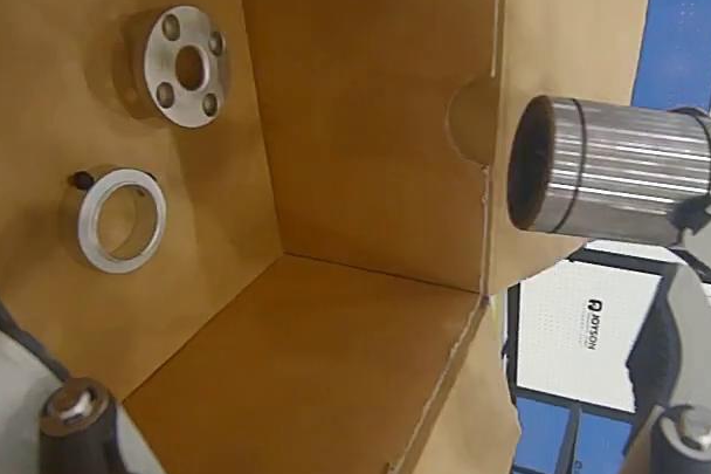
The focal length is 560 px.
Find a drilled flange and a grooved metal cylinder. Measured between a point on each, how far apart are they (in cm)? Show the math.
Drilled flange: pixel (180, 68), depth: about 27.0 cm
Grooved metal cylinder: pixel (616, 167), depth: about 19.6 cm
Offset in the image plane: about 19.1 cm
Depth offset = 27.0 - 19.6 = 7.4 cm
Total distance = sqrt(offset in the image plane^2 + depth offset^2) = sqrt(19.1^2 + 7.4^2) = 20.5 cm
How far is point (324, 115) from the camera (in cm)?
33.6
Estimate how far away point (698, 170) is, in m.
0.197
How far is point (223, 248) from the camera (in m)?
0.341
